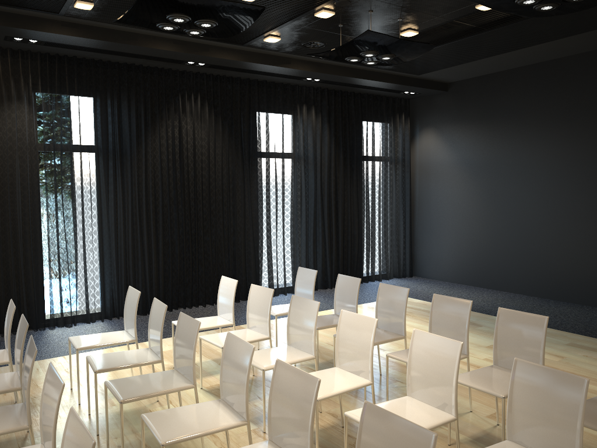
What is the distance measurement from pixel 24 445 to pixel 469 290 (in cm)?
713

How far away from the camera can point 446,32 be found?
6506 millimetres

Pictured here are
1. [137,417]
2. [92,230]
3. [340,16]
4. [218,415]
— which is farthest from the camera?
[92,230]

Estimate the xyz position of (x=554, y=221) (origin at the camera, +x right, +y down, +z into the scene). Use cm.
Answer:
(392, -3, 793)

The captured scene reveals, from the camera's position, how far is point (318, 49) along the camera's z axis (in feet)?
23.3

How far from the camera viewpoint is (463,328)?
3.97 m

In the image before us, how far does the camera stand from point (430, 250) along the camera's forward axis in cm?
999

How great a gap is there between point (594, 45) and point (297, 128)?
4410mm

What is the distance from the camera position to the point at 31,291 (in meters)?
6.38

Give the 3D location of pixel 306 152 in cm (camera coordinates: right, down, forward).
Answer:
(13, -119, 863)

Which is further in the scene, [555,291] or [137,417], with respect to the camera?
[555,291]

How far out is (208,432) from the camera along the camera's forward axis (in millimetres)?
2722

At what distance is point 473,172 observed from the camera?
358 inches

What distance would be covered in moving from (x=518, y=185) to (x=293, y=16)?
4768 mm

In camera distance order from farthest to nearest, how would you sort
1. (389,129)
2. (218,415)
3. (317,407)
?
(389,129) → (317,407) → (218,415)

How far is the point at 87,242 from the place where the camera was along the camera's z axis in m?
6.80

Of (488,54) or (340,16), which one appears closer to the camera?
(340,16)

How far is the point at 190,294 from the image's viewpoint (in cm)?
758

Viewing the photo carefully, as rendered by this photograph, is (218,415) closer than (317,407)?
Yes

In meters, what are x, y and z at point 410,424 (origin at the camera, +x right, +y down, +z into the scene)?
(0.41, 0.74, 1.90)

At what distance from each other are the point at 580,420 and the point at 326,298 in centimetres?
611

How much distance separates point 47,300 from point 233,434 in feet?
13.0

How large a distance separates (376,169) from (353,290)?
489cm
